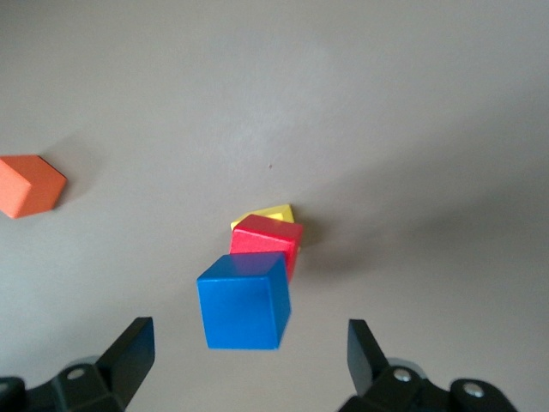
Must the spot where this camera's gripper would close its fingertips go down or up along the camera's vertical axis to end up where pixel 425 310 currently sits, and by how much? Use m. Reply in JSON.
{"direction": "down", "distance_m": 0.045}

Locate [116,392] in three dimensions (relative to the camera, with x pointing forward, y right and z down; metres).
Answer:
(0.115, -0.056, 0.065)

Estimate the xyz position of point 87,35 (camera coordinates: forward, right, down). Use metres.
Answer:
(0.350, -0.201, -0.183)

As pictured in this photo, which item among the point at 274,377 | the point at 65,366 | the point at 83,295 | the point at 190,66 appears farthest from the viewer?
the point at 65,366

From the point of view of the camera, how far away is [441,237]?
31.9cm

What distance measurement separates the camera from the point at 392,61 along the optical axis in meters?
0.298

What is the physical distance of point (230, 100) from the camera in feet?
1.096

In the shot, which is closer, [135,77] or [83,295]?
[135,77]

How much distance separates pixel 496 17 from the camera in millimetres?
276

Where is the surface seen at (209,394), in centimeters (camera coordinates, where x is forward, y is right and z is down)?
(41.0, -8.3, 23.3)

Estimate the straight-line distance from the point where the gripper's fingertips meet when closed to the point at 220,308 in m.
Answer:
0.056

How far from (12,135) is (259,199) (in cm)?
31.1

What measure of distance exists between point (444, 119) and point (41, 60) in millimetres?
428

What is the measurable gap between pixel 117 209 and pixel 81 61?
0.166 metres

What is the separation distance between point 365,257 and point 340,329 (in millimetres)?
86

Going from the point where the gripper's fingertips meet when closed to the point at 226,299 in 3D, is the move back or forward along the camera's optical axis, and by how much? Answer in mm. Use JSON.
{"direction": "forward", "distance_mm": 47}

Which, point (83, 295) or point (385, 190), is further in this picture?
point (83, 295)

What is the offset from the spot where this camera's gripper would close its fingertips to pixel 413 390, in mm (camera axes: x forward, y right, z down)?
(-66, 51, -6)

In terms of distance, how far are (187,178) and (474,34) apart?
0.301 meters

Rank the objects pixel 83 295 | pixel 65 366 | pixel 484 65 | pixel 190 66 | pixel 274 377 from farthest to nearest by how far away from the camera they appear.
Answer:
pixel 65 366 > pixel 83 295 > pixel 274 377 > pixel 190 66 > pixel 484 65

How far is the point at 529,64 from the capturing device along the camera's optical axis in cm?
27.8

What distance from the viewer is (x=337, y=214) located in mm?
334

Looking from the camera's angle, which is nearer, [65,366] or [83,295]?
[83,295]

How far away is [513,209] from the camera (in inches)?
11.85

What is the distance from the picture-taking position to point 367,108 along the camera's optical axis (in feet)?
1.017

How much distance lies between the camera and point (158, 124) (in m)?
0.354

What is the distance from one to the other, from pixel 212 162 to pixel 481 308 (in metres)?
0.308
